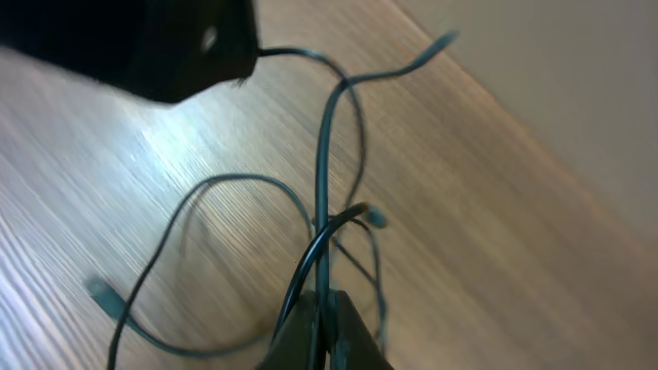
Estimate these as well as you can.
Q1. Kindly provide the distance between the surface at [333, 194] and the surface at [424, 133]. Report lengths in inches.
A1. Approximately 5.6 in.

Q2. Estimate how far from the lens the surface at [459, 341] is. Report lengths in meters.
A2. About 0.320 m.

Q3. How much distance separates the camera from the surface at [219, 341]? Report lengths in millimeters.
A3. Looks like 276 mm.

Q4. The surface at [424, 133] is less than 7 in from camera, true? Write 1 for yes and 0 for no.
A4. 0

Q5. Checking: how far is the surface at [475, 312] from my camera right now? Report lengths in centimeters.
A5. Maybe 33.5 cm.

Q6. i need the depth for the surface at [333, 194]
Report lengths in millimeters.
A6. Depth: 346 mm.

